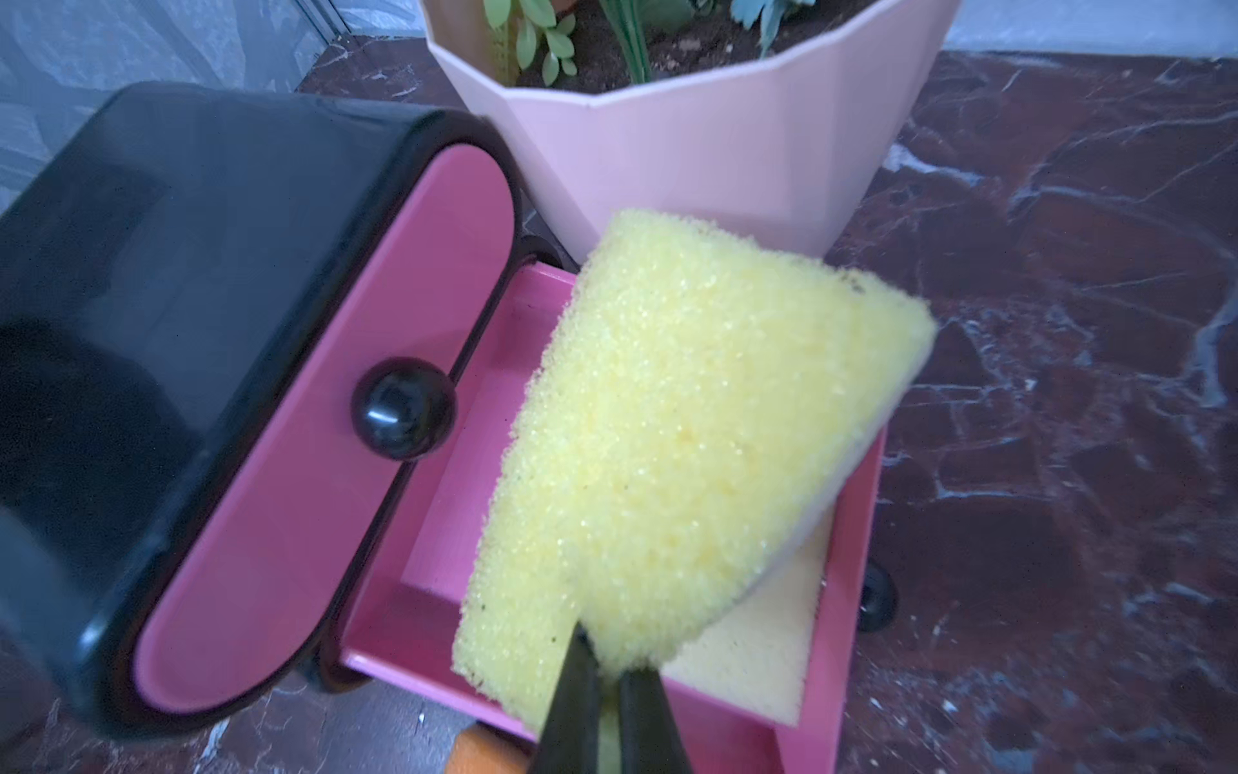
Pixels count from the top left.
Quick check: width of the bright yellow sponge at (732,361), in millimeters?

63 mm or so.

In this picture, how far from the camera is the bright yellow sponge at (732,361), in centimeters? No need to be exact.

The depth is 8 cm.

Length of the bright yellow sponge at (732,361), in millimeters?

My estimate is 96 mm.

